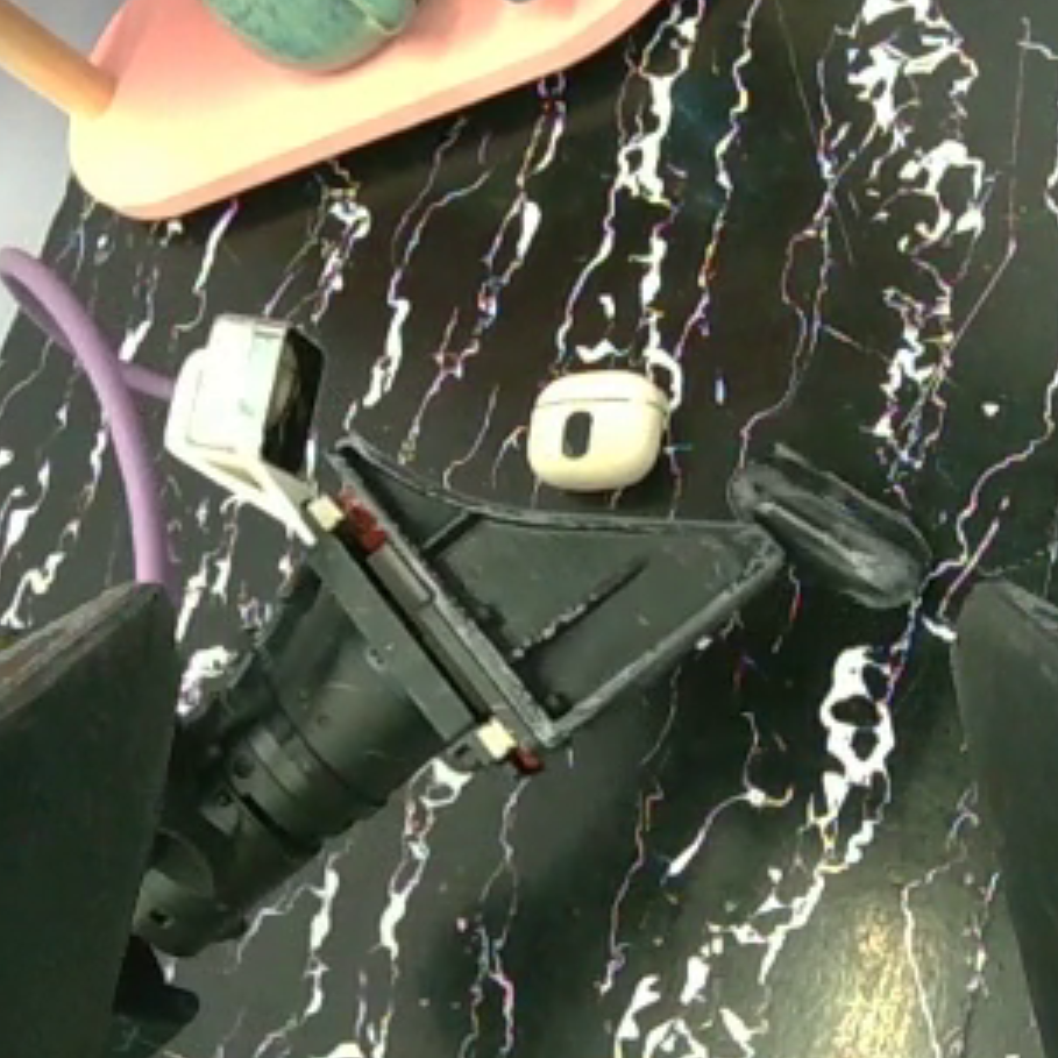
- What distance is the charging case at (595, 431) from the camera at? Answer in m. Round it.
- 0.51 m.
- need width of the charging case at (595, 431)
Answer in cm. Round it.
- 5 cm.
